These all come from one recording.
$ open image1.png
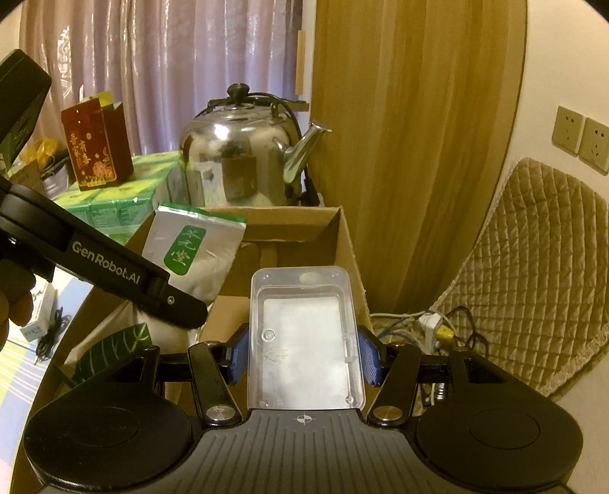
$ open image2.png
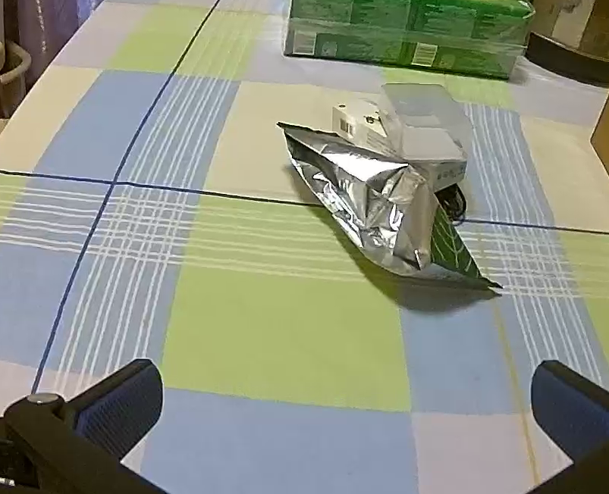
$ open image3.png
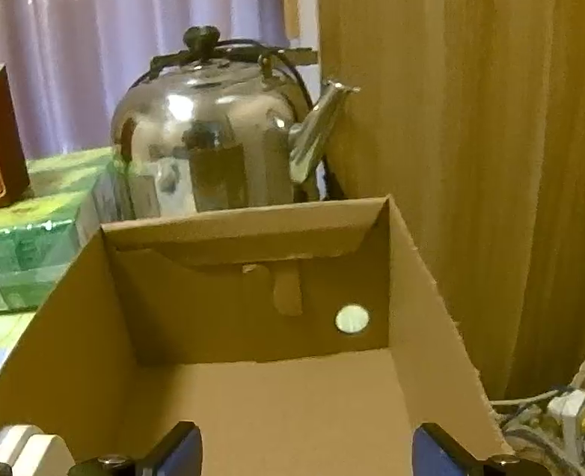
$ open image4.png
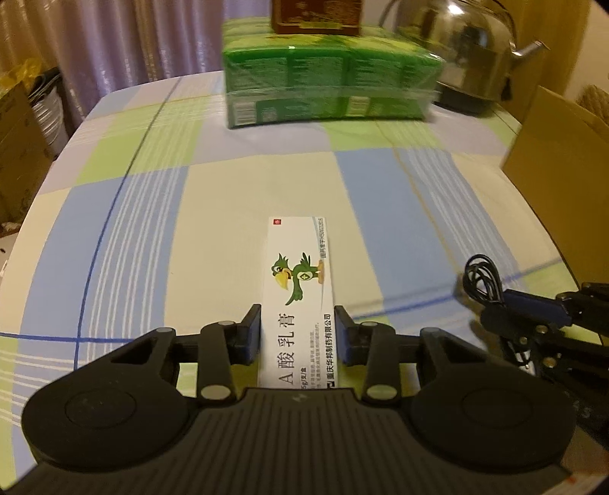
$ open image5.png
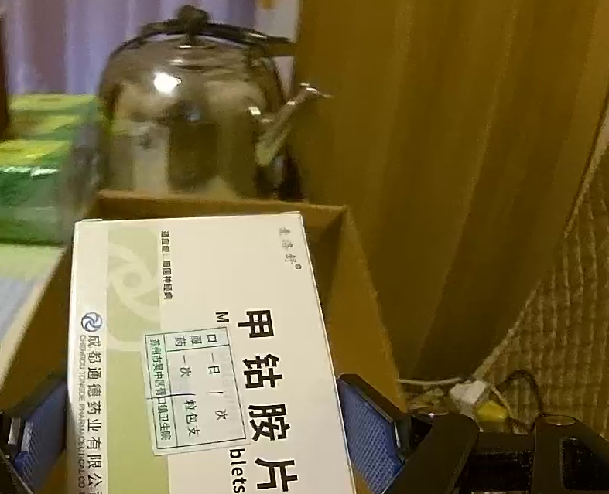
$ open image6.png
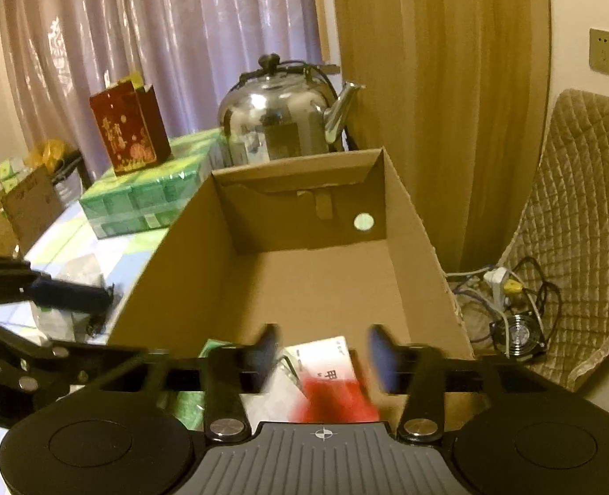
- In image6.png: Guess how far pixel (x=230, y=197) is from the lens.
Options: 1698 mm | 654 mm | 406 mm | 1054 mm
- 406 mm
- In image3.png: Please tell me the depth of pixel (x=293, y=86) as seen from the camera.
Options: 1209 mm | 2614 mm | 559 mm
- 559 mm
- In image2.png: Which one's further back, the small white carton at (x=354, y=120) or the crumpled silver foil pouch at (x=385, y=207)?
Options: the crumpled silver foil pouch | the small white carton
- the small white carton
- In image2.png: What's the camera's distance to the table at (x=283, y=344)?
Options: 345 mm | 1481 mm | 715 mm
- 345 mm
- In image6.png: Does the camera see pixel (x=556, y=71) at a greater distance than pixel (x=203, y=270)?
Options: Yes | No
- Yes
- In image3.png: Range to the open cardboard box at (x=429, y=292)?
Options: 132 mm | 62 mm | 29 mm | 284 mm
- 284 mm
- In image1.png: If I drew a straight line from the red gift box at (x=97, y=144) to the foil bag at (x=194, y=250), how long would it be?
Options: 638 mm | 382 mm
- 382 mm
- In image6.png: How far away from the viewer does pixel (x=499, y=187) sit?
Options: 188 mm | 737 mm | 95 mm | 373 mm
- 737 mm
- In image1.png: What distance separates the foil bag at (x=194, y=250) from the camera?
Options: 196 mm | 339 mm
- 196 mm
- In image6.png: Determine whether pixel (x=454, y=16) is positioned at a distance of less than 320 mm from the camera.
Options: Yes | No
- No
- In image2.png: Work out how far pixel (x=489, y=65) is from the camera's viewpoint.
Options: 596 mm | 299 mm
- 596 mm
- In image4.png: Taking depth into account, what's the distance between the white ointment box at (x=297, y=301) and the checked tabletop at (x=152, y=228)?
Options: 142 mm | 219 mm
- 142 mm
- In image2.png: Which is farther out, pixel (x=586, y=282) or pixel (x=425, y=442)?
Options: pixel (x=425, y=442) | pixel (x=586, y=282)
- pixel (x=586, y=282)
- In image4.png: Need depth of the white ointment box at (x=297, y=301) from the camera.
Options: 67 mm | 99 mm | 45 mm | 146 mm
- 146 mm
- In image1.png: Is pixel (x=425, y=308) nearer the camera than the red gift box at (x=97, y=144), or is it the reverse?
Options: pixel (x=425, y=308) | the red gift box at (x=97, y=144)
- the red gift box at (x=97, y=144)
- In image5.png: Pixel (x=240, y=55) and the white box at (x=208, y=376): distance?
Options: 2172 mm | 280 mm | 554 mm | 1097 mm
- 554 mm
